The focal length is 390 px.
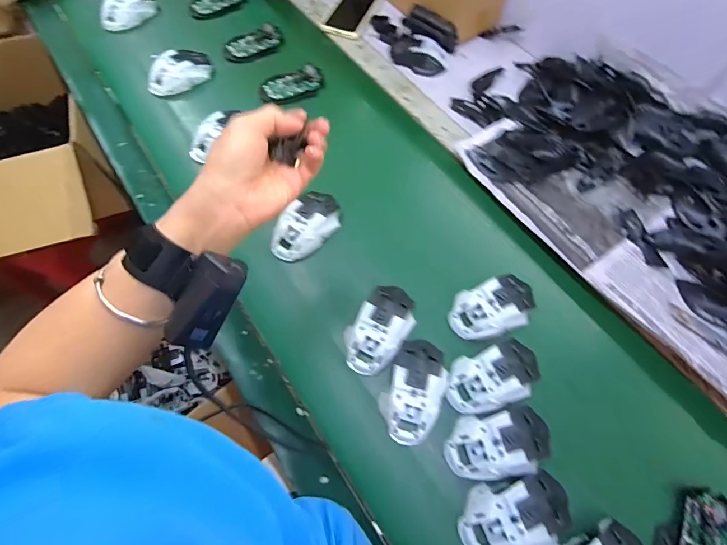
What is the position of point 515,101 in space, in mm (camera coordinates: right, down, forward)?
(268, -303, 681)

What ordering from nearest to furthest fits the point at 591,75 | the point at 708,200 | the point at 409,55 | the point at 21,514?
the point at 21,514, the point at 708,200, the point at 591,75, the point at 409,55

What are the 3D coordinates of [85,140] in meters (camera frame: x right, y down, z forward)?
(-0.518, -0.246, 0.720)

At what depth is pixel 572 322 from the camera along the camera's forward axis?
0.494 meters

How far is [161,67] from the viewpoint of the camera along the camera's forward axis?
0.651 m

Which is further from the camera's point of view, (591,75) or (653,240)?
(591,75)

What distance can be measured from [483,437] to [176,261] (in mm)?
351

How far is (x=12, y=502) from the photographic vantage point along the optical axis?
15.9 cm

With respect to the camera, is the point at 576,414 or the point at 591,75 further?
the point at 591,75

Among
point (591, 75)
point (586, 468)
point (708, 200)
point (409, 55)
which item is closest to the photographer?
point (586, 468)

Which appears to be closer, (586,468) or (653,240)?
(586,468)

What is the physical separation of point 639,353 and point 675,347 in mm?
46

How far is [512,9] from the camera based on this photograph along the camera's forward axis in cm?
71.2

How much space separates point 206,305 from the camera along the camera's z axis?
0.849 ft

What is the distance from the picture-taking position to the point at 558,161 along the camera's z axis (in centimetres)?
60.7

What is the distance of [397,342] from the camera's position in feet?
1.544

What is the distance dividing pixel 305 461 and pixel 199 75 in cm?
65.2

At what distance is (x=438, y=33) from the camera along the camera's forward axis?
70.9 centimetres

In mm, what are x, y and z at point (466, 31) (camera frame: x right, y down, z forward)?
(204, -481, 764)

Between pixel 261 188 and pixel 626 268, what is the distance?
1.641ft

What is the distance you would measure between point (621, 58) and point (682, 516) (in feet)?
2.113

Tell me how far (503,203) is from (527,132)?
147mm

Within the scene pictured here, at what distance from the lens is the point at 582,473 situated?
0.448 metres
